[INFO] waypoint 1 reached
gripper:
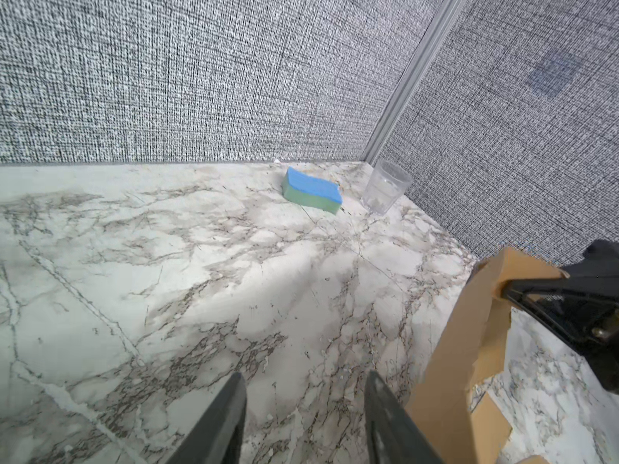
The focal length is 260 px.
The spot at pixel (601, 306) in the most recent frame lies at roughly 194 millimeters from the camera.
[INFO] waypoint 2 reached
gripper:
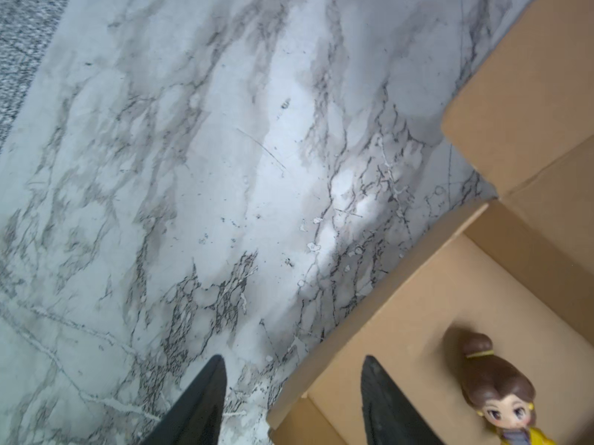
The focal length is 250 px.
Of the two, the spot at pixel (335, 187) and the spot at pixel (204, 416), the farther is the spot at pixel (335, 187).
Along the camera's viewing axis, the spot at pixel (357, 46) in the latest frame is 190 millimeters out.
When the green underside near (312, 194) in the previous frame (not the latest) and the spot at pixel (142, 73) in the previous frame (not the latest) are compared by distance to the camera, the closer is the spot at pixel (142, 73) in the previous frame (not the latest).
